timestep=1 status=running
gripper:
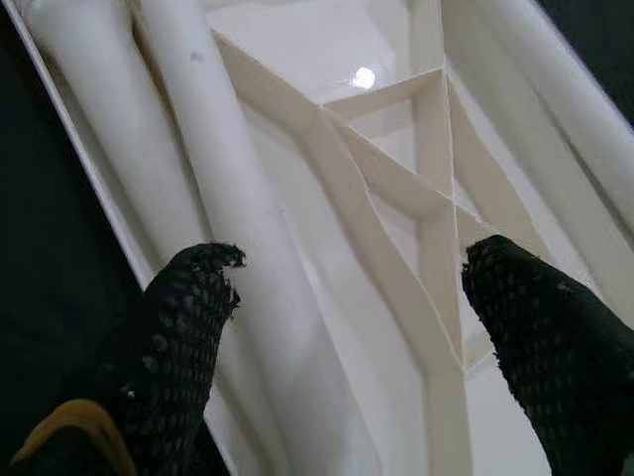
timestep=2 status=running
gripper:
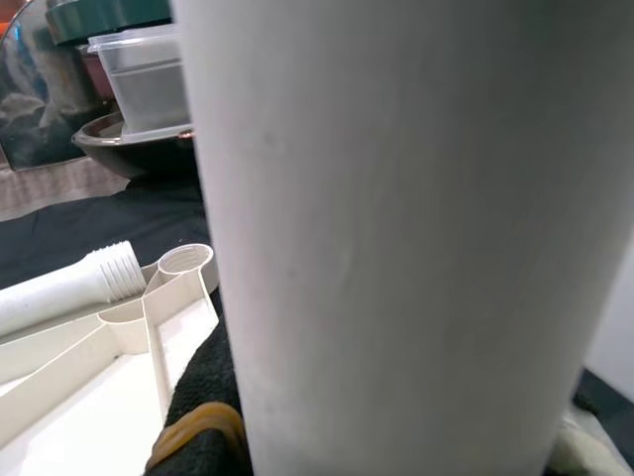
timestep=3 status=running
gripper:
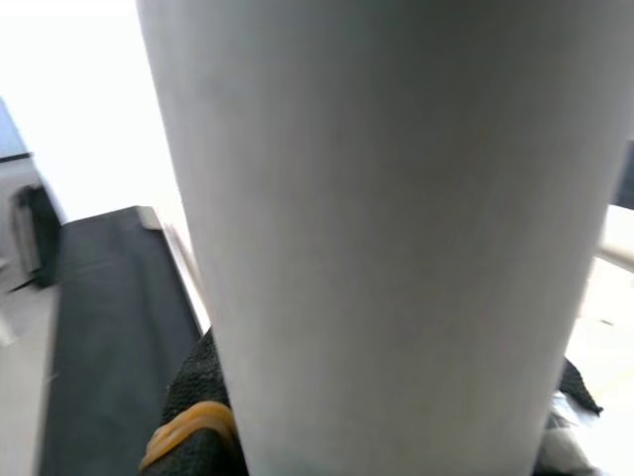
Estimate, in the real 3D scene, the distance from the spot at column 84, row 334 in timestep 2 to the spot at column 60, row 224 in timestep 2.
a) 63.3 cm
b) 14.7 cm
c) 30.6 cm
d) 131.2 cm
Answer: c
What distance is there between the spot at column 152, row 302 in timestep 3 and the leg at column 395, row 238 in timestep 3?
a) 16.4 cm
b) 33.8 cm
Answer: b
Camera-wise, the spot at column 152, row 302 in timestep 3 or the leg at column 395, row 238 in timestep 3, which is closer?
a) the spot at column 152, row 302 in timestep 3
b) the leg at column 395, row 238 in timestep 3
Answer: b
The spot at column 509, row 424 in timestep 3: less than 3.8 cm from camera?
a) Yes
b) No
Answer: b
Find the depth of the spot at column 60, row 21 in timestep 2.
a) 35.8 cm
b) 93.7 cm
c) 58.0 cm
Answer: c
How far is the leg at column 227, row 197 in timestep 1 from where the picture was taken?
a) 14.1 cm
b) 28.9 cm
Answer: a
